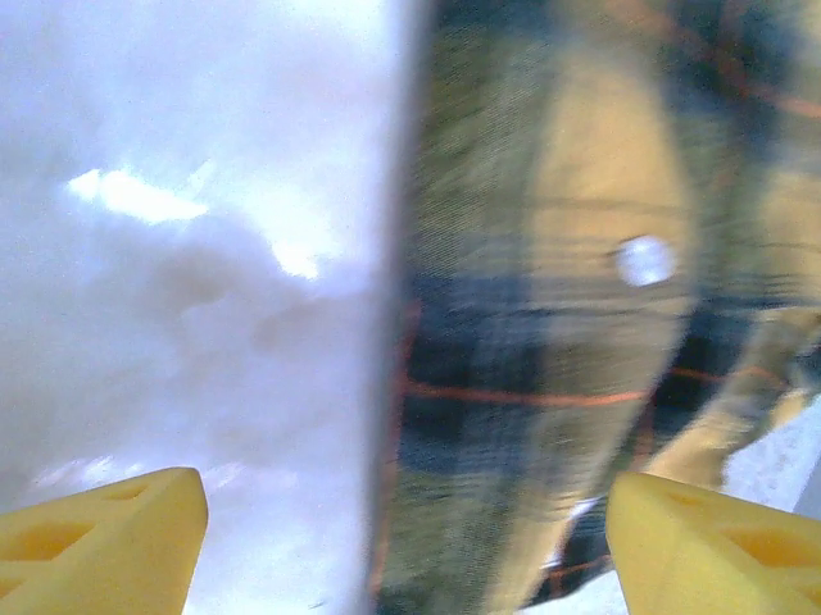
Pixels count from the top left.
Swiping the small white button seen at (645, 259) toward the gripper: right or left, from the camera's view? Answer: Left
From the viewpoint of someone looking back toward the camera, is the small white button seen at (645, 259) on their right or left? Answer: Left
If only the right half of the picture were kept, would the part of the plaid shirt seen at (536, 358) be cropped out? Answer: No
